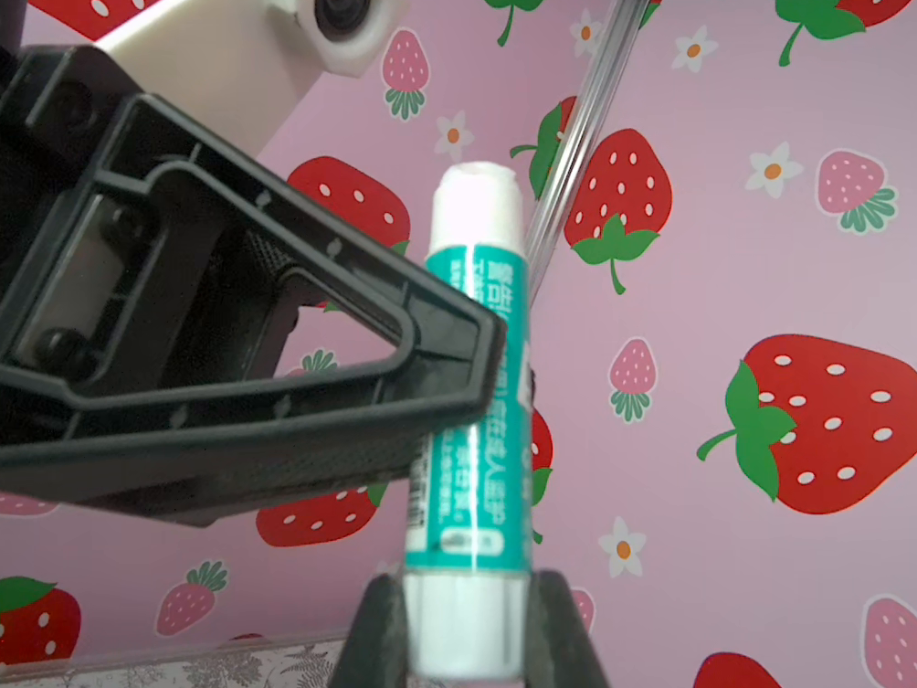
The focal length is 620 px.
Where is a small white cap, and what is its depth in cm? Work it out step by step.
Position in the image: (463, 608)
Edge pixels: (407, 624), (523, 627)
Size in the image = √((523 − 407)² + (627 − 624)²) = 116 px
Actual size ≈ 1.6 cm
Distance = focal length × actual size / size in the image = 620 × 1.6 / 116 = 8.6 cm
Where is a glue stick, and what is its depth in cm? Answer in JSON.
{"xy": [469, 523], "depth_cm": 8.6}
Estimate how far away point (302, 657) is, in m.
0.74
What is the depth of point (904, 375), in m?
0.54
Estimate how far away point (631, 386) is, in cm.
73.7
